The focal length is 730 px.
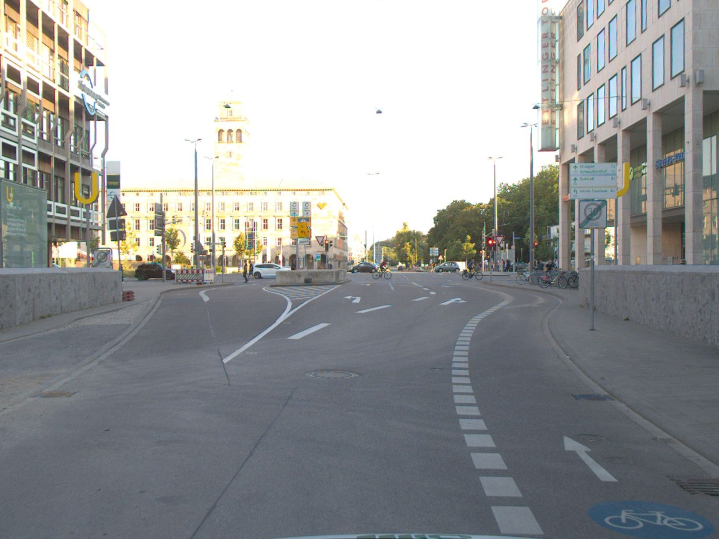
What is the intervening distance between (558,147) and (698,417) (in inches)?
2166

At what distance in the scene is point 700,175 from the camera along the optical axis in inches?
1334

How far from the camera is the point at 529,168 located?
7407 cm

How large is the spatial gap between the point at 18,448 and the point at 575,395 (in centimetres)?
624

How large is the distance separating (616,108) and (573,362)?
121ft

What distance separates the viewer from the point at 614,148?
51.2 metres

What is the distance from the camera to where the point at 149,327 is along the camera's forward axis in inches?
688

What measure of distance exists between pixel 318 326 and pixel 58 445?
1017cm

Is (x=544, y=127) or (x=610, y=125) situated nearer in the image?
(x=610, y=125)

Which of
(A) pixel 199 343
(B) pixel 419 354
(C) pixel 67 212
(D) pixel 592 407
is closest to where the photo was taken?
(D) pixel 592 407

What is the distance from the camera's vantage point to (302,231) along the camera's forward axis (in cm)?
4417

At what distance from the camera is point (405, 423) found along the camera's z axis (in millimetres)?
7358

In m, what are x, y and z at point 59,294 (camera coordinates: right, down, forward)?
(-8.12, 0.64, 19.86)

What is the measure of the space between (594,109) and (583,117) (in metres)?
2.59

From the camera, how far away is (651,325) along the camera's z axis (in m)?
16.3

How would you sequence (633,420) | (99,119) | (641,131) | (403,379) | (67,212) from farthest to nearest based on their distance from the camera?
(99,119) > (67,212) > (641,131) > (403,379) > (633,420)

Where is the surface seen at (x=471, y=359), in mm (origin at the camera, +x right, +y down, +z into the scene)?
(1860, 1428, 12054)

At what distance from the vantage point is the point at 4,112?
39.5m

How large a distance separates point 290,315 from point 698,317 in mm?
10053

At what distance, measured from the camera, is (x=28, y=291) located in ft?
59.7

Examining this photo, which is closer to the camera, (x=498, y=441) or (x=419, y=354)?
(x=498, y=441)

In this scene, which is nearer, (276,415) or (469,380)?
(276,415)

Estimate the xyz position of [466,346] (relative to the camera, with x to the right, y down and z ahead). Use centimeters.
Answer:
(202, 139, 1363)
